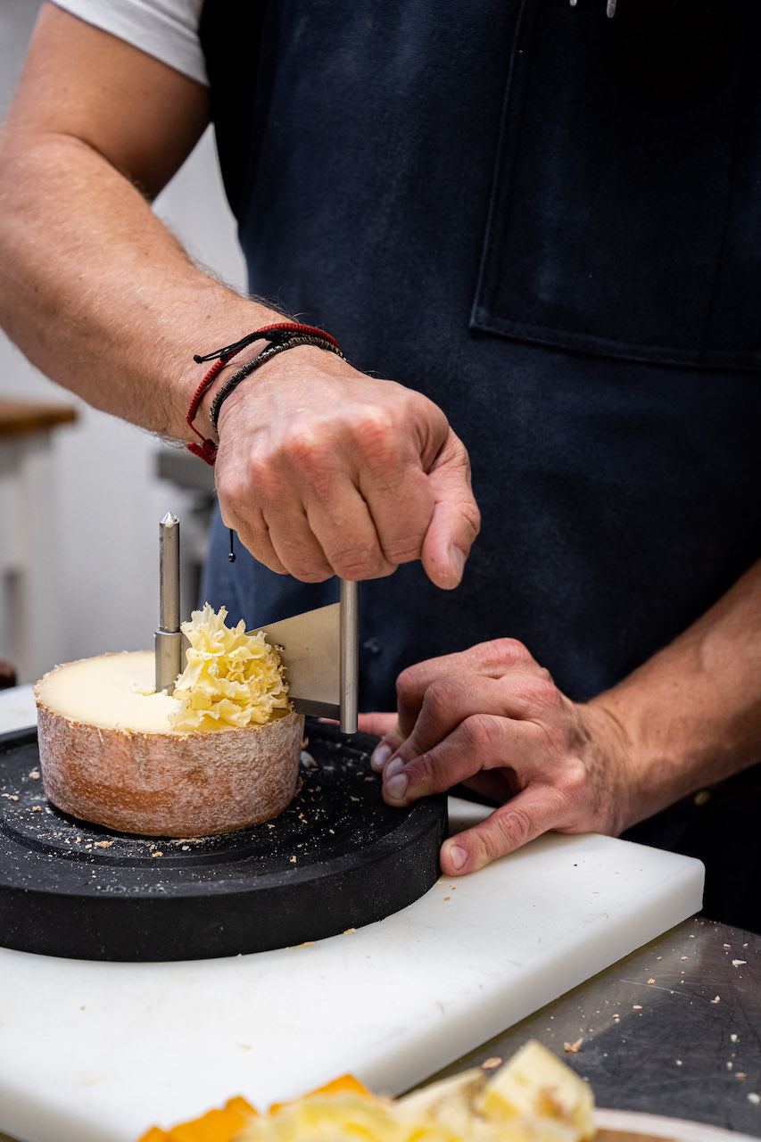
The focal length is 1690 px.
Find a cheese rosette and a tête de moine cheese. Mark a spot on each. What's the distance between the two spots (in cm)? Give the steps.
Cheese rosette: at (227, 677), depth ≈ 72.3 cm
Tête de moine cheese: at (171, 737), depth ≈ 70.2 cm
Difference across the image ≈ 3.2 cm
Depth difference = 72.3 − 70.2 = 2.1 cm
Distance = √(difference across the image² + depth difference²) = √(3.2² + 2.1²) = 3.8 cm
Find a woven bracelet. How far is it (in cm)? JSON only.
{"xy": [227, 351], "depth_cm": 71.7}
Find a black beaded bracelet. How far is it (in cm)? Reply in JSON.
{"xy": [261, 361], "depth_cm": 70.3}
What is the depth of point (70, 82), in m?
0.884
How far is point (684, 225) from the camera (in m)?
0.855
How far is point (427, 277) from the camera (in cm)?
86.6
